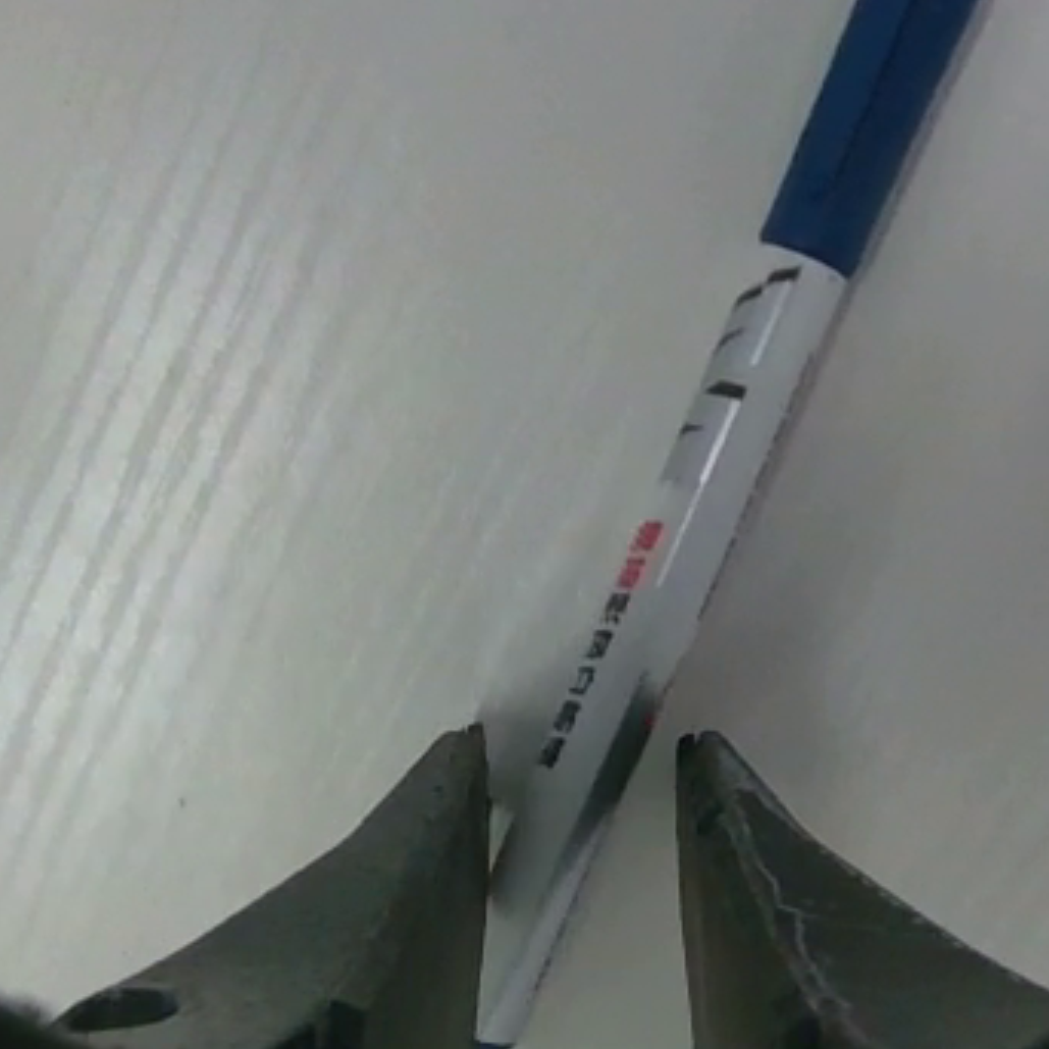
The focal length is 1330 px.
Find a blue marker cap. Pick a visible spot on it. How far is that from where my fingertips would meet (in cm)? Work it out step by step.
Where the fingertips would meet: at (581, 756), depth ≈ 15.0 cm
Blue marker cap: at (876, 53), depth ≈ 13.6 cm
Ahead = object depth - fingertip depth = 13.6 - 15.0 = -1.4 cm
Right of the fingertips ≈ 3.0 cm
Down from the fingertips ≈ -7.4 cm
Straight-line distance = sqrt(ahead^2 + right^2 + down^2) = sqrt((-1.4)^2 + 3.0^2 + (-7.4)^2) = 8.1 cm
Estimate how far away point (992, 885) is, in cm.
15.5
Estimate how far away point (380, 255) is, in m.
0.14
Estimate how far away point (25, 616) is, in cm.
15.1
